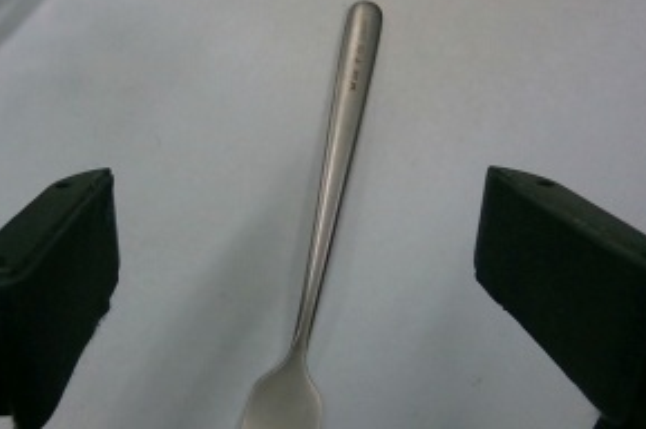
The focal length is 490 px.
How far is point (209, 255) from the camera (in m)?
0.160
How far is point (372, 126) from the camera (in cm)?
17.2
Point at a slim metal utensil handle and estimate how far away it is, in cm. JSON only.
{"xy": [363, 23], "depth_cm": 18.1}
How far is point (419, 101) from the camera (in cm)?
17.5
